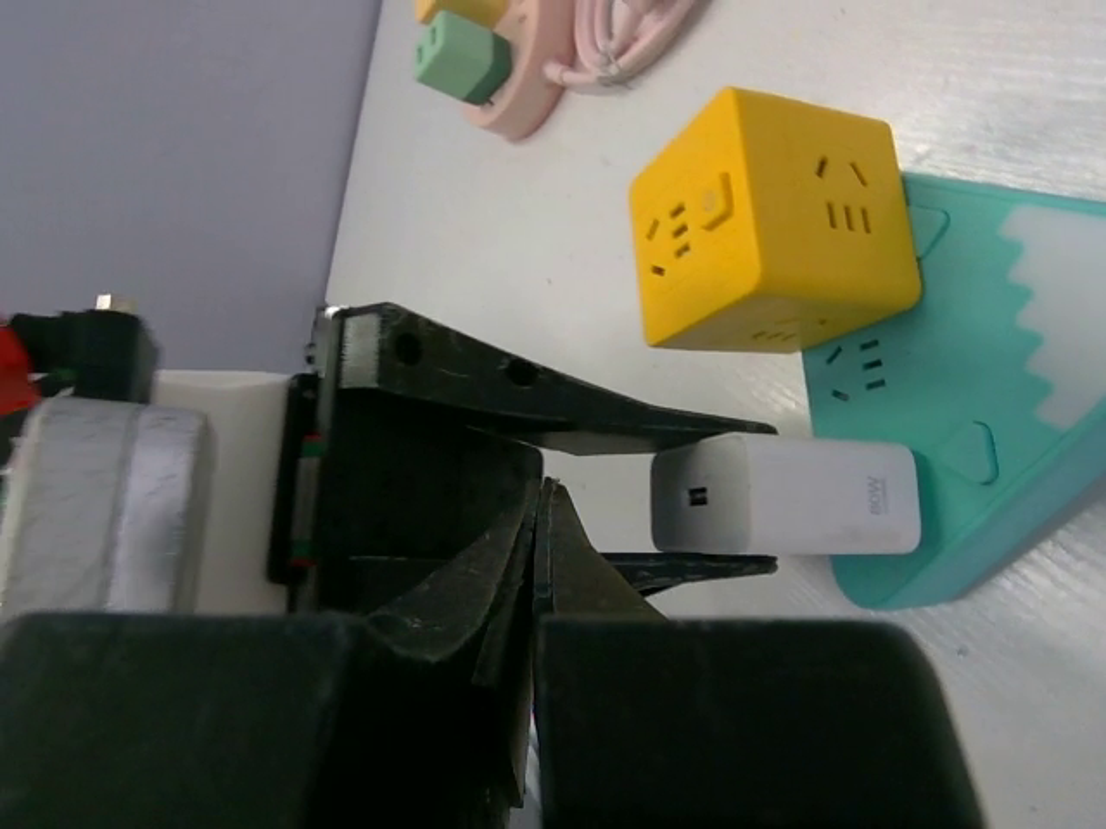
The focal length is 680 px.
[request] If each half of the frame held a separate inventory, which half's inventory, left or right, would contain the yellow cube near column 773, row 246?
[reply] right
[request] In standard image coordinates, is the x value of the white charger block near column 731, row 493 less than half the image width?
[reply] no
